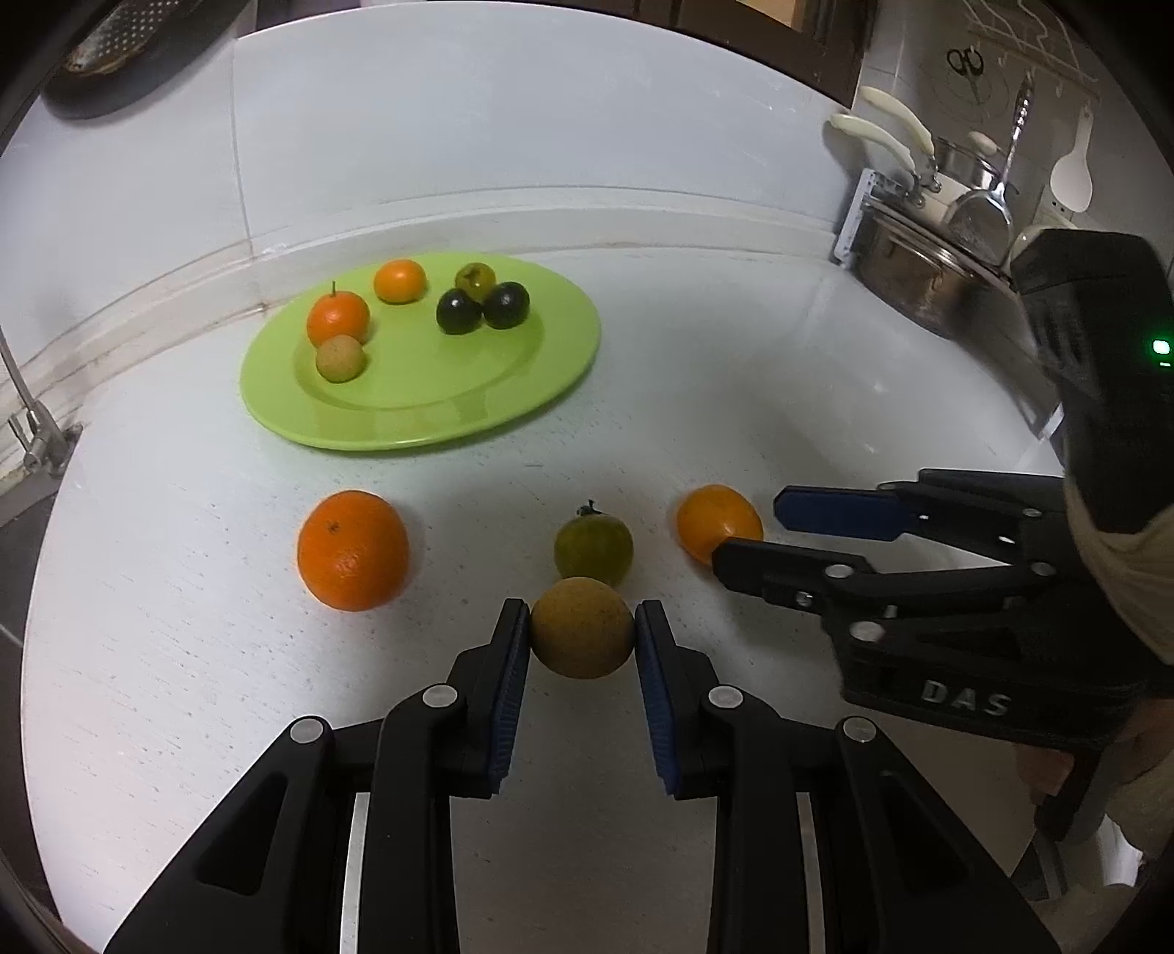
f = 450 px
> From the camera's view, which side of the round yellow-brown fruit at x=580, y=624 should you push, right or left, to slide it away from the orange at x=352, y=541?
left
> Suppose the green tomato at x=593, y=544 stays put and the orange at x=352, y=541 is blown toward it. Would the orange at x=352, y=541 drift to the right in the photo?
yes
